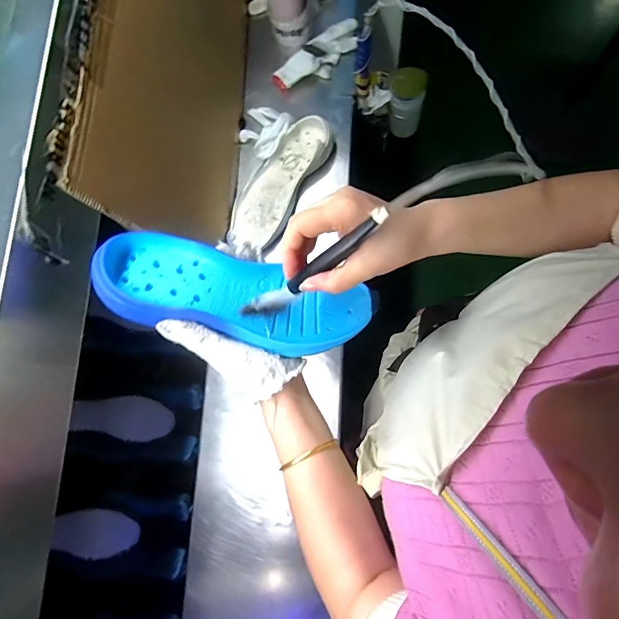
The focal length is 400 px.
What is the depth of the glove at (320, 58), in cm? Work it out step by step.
Opposite edges: (281, 89), (357, 20)
Actual size ≈ 19.6 cm
Size in pixels = √((357 - 281)² + (89 - 20)²) = 103 px
Depth = focal length · actual size / size in pixels = 400 · 19.6 / 103 = 76.1 cm
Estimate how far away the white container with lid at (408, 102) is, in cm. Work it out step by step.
Opposite edges: (408, 67), (408, 138)
Actual size ≈ 14.9 cm
Size in pixels = 138 - 67 = 71 px
Depth = focal length · actual size / size in pixels = 400 · 14.9 / 71 = 83.9 cm
